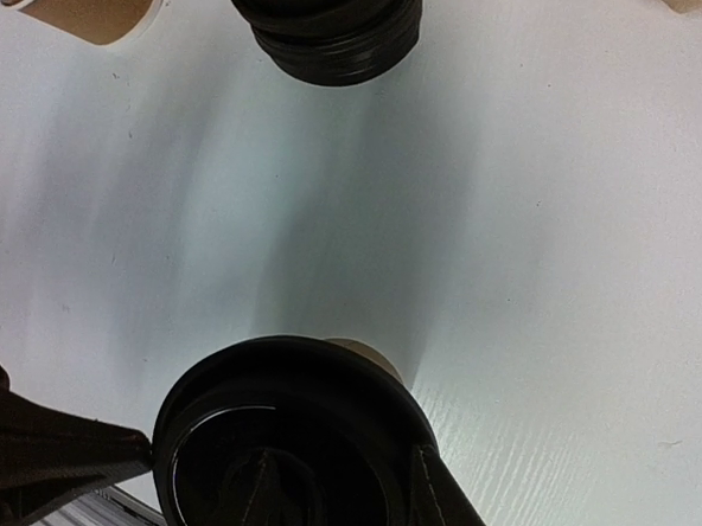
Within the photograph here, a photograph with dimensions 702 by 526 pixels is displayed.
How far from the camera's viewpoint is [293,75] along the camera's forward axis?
200 mm

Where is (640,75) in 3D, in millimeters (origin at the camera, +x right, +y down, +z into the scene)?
(164, -106, 173)

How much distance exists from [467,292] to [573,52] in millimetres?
145

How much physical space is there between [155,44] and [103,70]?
47mm

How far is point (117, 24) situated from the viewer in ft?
0.664

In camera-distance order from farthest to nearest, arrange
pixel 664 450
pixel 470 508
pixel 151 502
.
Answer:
pixel 151 502 → pixel 664 450 → pixel 470 508

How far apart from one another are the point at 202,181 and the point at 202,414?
5.92 inches

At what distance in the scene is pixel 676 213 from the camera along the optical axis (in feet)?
0.556

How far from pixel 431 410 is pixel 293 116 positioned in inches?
6.53

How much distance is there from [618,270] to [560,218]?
42 mm

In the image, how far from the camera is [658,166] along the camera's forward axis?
0.563 ft

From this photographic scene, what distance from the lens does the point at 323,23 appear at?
0.152 metres

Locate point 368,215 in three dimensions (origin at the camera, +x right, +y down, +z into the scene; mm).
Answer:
(8, -23, 197)

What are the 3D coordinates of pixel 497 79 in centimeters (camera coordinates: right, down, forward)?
(7.6, -9.5, 18.7)

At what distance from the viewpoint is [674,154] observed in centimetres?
17.0

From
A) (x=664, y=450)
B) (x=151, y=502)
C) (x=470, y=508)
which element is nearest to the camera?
(x=470, y=508)

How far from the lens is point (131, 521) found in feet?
0.726

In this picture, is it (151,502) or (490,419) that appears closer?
(490,419)

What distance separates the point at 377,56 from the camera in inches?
7.09

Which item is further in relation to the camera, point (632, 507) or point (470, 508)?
point (632, 507)

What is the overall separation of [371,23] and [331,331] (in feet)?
0.482

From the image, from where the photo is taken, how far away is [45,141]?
0.237 meters

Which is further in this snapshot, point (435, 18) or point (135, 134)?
point (135, 134)
